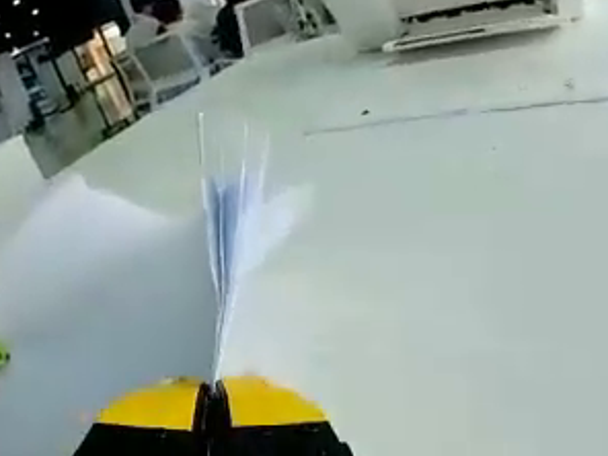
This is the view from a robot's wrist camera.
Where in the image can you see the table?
537,241
